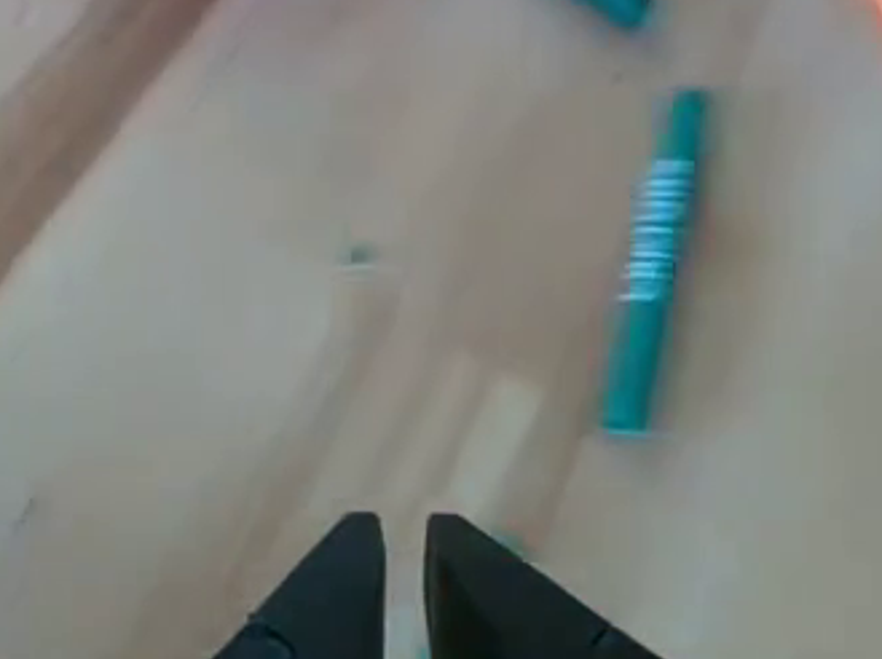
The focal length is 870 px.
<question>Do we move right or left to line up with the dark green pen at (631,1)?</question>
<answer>right</answer>
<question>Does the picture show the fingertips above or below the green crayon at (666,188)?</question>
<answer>Below</answer>
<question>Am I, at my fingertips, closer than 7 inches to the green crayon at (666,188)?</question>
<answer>Yes</answer>
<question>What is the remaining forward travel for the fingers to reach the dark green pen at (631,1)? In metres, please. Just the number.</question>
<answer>0.100</answer>
